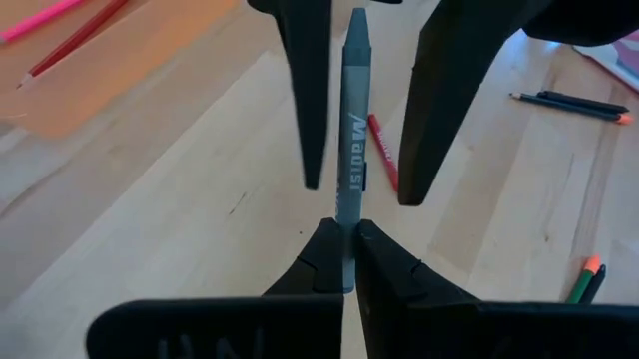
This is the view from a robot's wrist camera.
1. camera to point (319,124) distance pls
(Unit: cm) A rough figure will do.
9 cm.
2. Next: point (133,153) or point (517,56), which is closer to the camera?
Point (133,153).
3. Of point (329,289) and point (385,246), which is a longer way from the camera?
Point (385,246).
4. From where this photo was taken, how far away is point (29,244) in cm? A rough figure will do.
22 cm.
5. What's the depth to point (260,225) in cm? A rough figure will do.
27 cm.
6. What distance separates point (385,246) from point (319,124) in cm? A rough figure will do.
4 cm.
